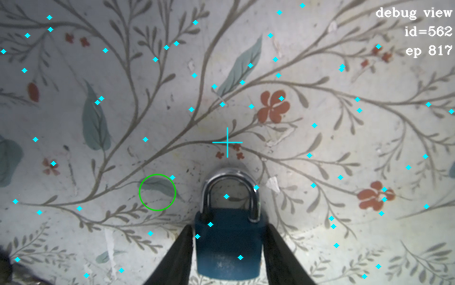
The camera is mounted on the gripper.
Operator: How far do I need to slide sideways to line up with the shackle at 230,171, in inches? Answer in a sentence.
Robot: The side offset from the fingertips to the shackle at 230,171 works out to 0.1 inches to the right.
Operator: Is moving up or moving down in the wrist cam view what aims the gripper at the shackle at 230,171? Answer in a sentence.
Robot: To line up on the shackle at 230,171, the camera view shows the gripper should go up.
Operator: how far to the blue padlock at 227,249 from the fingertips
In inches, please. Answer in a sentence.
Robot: The separation between the fingertips and the blue padlock at 227,249 measures 0.4 inches.
